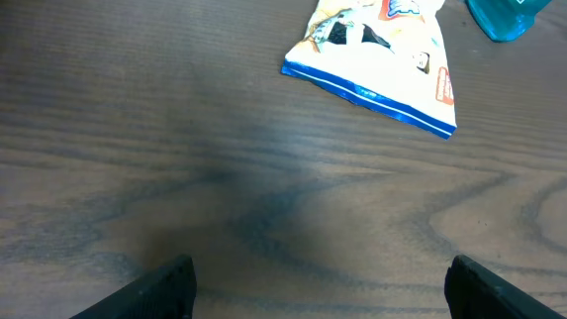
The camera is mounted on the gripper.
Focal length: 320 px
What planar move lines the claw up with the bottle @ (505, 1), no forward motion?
17.8cm to the right; 7.3cm up
